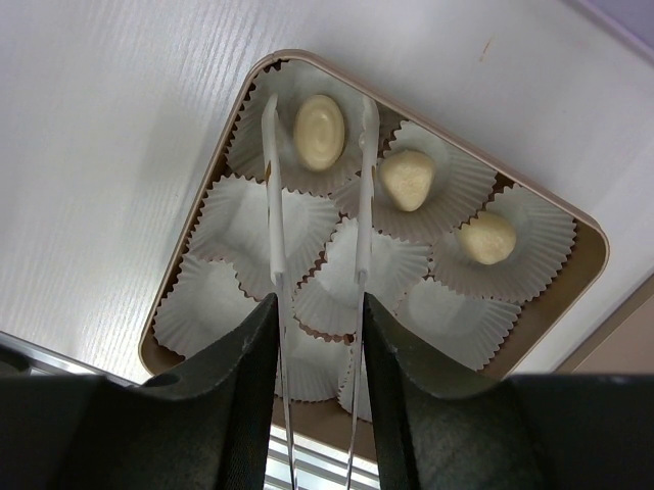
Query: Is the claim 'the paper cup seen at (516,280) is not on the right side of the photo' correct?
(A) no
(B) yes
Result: A
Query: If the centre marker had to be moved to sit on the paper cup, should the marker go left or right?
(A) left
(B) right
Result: B
